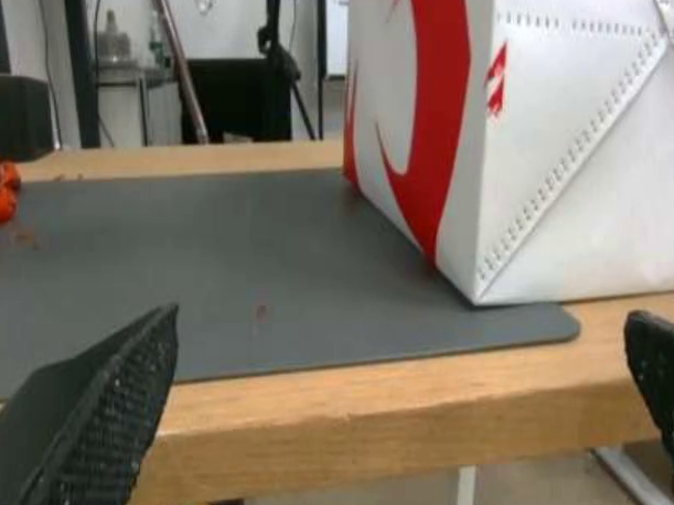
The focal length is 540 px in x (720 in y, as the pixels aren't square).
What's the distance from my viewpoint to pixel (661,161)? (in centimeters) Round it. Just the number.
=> 25
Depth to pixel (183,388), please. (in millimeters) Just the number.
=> 191
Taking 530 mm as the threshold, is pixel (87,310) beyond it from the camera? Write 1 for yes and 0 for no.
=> 0
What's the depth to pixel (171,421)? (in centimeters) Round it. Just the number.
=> 17
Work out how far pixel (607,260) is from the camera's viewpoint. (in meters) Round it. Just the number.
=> 0.24
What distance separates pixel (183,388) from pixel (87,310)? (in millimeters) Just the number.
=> 95
